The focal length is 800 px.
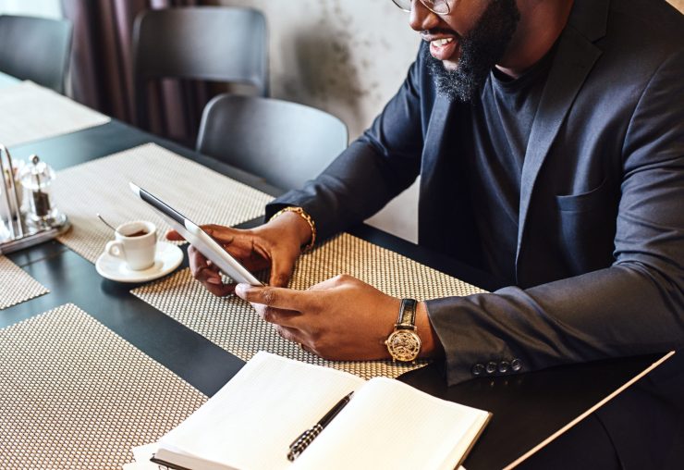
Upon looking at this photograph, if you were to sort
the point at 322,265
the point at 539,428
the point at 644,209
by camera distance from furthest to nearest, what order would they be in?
the point at 322,265
the point at 644,209
the point at 539,428

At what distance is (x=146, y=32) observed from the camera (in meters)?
2.74

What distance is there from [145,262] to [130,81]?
2.07 meters

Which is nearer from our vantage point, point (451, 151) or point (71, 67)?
point (451, 151)

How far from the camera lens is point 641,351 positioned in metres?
1.01

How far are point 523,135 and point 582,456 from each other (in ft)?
1.87

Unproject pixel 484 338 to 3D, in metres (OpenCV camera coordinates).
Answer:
(0.18, 0.13, 1.00)

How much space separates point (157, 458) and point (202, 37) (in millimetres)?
2078

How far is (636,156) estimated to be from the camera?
112 centimetres

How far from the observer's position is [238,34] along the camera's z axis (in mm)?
2594

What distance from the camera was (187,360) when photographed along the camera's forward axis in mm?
1031

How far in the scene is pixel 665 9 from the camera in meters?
1.21

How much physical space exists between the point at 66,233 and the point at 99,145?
447 millimetres

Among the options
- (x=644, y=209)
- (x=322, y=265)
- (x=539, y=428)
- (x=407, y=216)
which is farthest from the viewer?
(x=407, y=216)

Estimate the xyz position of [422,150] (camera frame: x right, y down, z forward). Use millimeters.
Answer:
(156, -164, 1538)

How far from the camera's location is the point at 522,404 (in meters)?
0.93

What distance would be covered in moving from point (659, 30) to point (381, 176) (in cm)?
56

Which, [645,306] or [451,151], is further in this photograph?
[451,151]

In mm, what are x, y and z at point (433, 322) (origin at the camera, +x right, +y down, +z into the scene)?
(117, 111, 1015)

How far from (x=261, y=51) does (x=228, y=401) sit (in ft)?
5.97

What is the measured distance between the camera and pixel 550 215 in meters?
1.29

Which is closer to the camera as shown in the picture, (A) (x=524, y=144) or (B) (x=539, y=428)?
(B) (x=539, y=428)

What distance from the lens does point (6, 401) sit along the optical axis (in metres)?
0.96
